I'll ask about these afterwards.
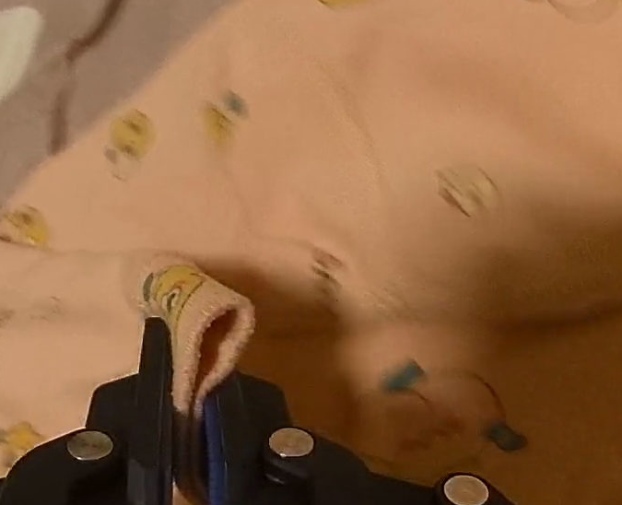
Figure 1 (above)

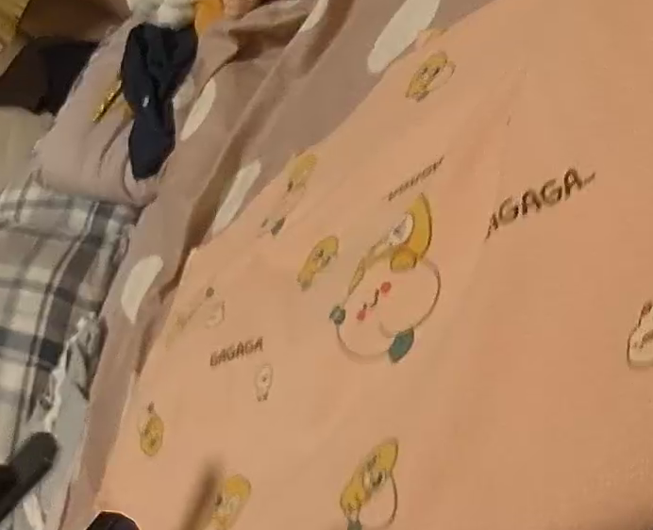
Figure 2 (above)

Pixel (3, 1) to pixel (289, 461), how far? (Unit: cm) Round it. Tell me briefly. Best guess: 161 centimeters.
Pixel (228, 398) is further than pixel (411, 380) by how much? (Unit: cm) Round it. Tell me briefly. Around 8 centimeters, I think.
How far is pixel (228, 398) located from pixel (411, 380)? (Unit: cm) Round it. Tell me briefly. approx 10 centimeters
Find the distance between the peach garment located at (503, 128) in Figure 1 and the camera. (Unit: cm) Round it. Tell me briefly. Approximately 12 centimeters.
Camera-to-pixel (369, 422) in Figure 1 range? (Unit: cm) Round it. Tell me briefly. Its depth is about 12 centimeters.
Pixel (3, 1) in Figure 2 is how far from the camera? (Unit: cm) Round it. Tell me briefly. I'd estimate 127 centimeters.
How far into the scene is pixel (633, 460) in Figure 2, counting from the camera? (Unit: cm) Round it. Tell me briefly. About 8 centimeters from the camera.
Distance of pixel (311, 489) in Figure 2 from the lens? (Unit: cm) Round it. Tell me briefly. Pixel (311, 489) in Figure 2 sits about 15 centimeters away.
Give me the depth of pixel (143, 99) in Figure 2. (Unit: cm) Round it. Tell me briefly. 68 centimeters or so.
